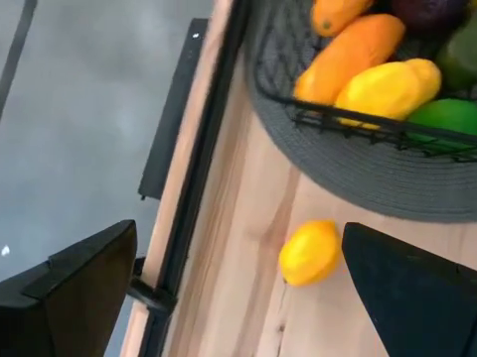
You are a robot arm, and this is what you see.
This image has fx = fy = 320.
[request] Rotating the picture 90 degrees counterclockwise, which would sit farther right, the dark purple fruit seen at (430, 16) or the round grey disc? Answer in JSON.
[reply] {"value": "the round grey disc"}
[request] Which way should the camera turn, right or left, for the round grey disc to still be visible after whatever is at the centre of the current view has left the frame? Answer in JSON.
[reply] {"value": "right"}
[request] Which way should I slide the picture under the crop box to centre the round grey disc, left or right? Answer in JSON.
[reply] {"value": "left"}
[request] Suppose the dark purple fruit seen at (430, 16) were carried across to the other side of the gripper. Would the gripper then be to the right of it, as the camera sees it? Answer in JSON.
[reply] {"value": "yes"}
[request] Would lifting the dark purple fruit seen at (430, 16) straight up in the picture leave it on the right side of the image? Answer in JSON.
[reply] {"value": "yes"}
